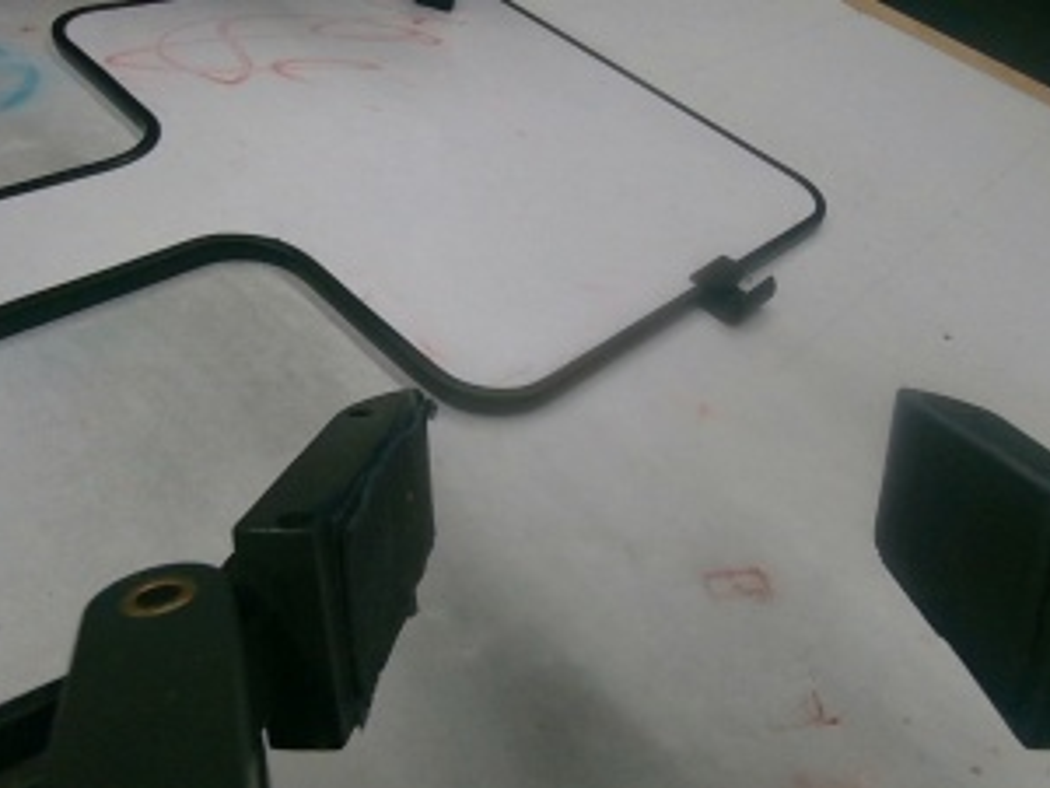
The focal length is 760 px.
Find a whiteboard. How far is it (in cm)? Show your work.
Position in the image: (404, 148)
Edge pixels: (39, 179), (815, 223)
Span in pixels = √((815 - 39)² + (223 - 179)²) = 777 px
Real span ≈ 21.0 cm
Distance from the camera = focal length · real span / span in pixels = 760 · 21.0 / 777 = 20.5 cm
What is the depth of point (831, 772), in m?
0.129
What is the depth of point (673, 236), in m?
0.219
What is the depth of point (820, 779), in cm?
12.8
